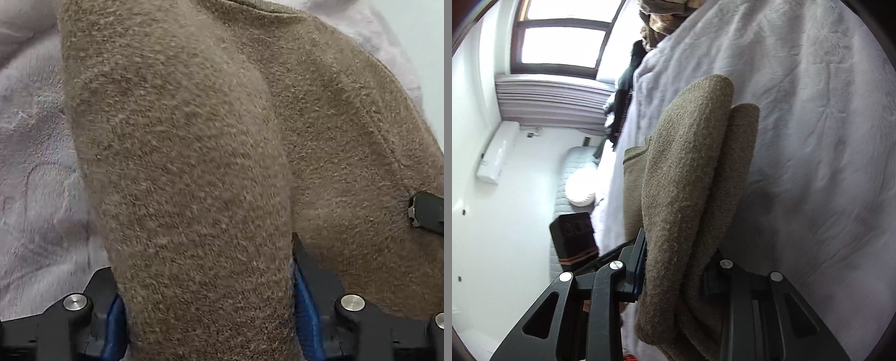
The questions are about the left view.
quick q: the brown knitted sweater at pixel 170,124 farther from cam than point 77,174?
no

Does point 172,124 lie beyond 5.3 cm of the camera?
yes

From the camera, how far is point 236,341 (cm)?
8.5 cm

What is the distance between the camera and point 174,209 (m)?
0.089 m

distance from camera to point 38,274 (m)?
0.118 m

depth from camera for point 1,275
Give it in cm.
10.9 cm

